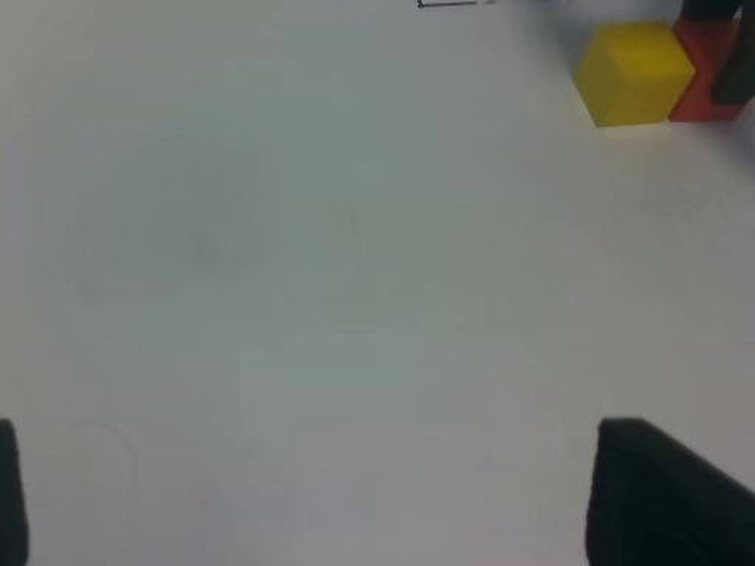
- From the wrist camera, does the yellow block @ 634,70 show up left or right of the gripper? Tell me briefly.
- Horizontally, the yellow block @ 634,70 is offset from the gripper to the right.
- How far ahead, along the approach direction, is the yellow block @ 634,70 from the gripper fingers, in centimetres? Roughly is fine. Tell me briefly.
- The approach-axis offset between the TCP and the yellow block @ 634,70 is 35 cm.
